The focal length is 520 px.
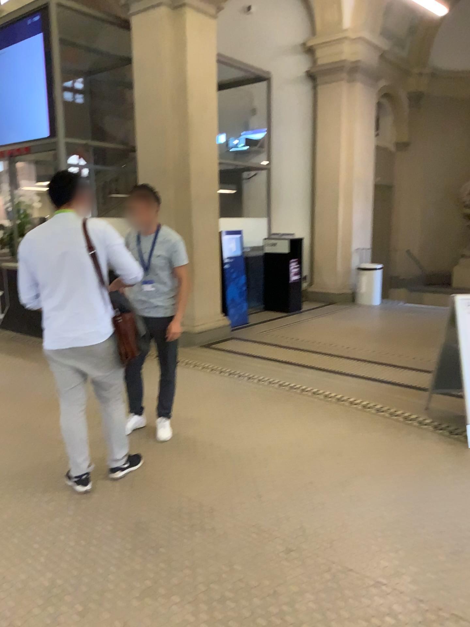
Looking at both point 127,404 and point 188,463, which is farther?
point 127,404

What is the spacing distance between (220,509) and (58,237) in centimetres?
169

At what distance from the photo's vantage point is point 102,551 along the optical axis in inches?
96.6

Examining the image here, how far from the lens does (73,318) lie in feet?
9.09

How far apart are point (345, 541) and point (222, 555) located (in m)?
0.60

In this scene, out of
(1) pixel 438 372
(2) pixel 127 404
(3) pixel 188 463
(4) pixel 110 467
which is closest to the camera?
(4) pixel 110 467

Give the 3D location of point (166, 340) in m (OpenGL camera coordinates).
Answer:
(-0.48, -0.20, -3.61)

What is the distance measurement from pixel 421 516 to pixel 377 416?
4.57 ft

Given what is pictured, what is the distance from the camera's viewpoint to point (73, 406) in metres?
2.96

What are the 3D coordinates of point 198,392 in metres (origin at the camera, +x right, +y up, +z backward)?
(-0.34, -0.73, -4.71)

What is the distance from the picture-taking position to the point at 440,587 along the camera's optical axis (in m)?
2.19

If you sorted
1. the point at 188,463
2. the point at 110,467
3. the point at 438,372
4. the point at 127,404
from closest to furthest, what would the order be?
the point at 110,467
the point at 188,463
the point at 127,404
the point at 438,372

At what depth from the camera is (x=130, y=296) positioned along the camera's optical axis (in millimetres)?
3350

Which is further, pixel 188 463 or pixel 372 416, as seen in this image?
pixel 372 416

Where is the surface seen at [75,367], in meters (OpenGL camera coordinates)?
(-0.88, -0.31, -2.87)

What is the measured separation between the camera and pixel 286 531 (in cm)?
259

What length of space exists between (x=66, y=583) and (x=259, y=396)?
254cm

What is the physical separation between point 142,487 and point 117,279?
1215 millimetres

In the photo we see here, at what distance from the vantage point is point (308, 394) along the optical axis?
455 cm

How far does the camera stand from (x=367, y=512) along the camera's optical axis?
2.76 m

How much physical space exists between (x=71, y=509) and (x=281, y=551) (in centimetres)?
117

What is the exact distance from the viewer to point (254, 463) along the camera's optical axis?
3.33 metres
